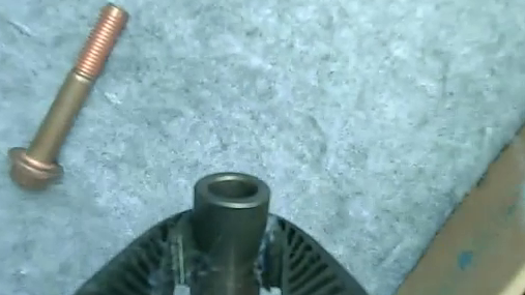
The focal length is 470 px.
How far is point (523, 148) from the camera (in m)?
0.177
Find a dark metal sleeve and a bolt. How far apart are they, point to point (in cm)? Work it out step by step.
Dark metal sleeve: at (229, 253), depth: about 11.3 cm
Bolt: at (68, 97), depth: about 17.2 cm
Difference across the image: about 7.5 cm
Depth difference = 17.2 - 11.3 = 5.9 cm
Total distance = sqrt(difference across the image^2 + depth difference^2) = sqrt(7.5^2 + 5.9^2) = 9.5 cm
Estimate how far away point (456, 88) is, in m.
0.183
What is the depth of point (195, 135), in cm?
18.5
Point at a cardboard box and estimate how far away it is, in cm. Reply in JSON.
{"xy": [500, 274], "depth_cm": 15.1}
